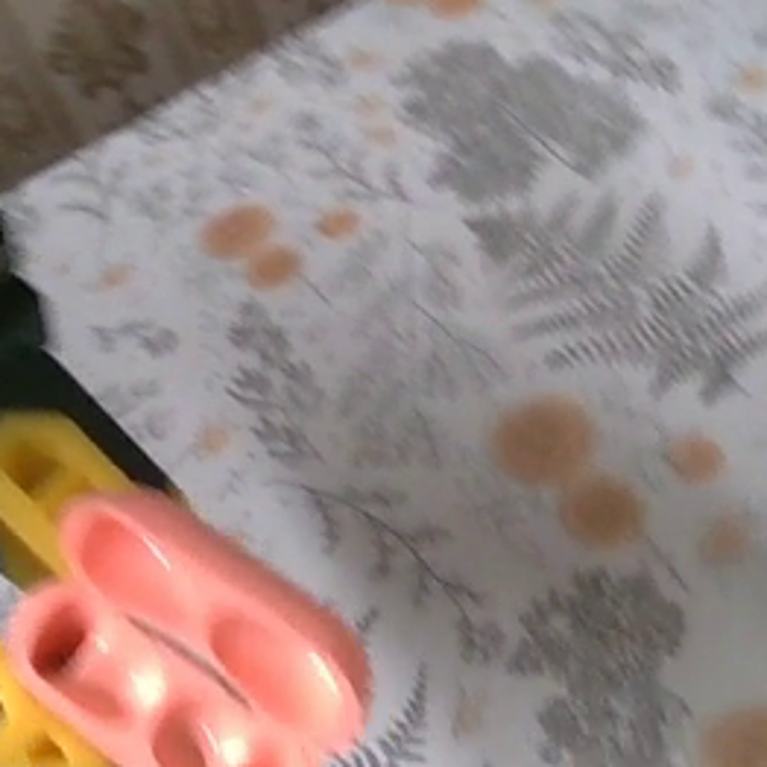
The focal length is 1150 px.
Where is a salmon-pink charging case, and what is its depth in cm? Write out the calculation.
Position in the image: (174, 651)
Edges: (72, 577), (320, 764)
Apparent span = sqrt((320 - 72)**2 + (764 - 577)**2) = 311 px
Actual span ~ 5.3 cm
Distance = focal length * actual span / apparent span = 1150 * 5.3 / 311 = 19.6 cm
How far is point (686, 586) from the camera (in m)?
0.383
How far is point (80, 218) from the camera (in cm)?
64.0
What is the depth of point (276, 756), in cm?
18.8
